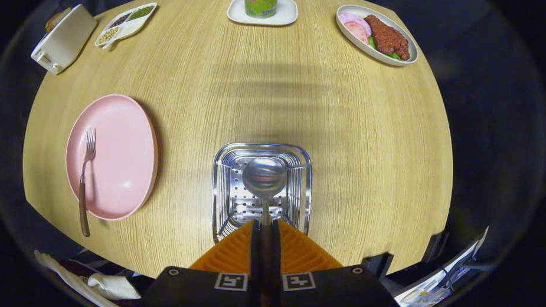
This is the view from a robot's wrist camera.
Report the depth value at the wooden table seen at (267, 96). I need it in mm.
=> 260mm
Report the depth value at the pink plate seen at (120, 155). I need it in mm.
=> 219mm
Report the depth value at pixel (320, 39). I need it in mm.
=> 286mm
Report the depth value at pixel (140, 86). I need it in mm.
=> 242mm
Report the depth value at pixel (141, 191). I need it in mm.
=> 214mm
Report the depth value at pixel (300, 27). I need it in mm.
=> 286mm
